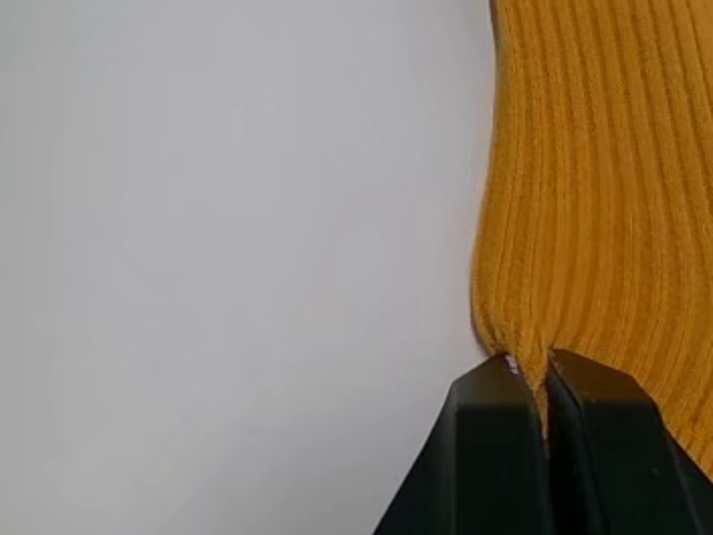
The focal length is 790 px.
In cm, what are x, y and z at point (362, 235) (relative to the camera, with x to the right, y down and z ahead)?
(0.1, -0.4, 11.1)

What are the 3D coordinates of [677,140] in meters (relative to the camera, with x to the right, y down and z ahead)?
(0.048, -0.019, 0.114)

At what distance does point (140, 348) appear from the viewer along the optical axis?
0.329ft

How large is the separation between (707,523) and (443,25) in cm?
9.5

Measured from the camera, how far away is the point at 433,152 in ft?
0.39

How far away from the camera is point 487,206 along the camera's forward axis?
0.11 m

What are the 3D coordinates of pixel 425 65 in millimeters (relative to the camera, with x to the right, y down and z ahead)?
(11, -32, 128)

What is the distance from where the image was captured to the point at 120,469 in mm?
94

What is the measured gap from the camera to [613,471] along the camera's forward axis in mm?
65

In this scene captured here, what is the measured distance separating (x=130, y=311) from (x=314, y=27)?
0.176 feet

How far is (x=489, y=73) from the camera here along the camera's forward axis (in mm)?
129

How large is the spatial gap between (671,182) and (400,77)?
4.5 cm

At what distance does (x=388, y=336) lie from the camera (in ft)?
0.34

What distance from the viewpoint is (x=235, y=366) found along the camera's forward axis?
0.10 metres

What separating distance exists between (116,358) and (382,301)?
3.4cm

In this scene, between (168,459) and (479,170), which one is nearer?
(168,459)

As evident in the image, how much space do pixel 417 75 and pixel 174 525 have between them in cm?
7.5

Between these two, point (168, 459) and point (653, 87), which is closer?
point (168, 459)

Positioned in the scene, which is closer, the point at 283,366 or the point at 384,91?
the point at 283,366

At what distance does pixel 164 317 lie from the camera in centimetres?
10.2
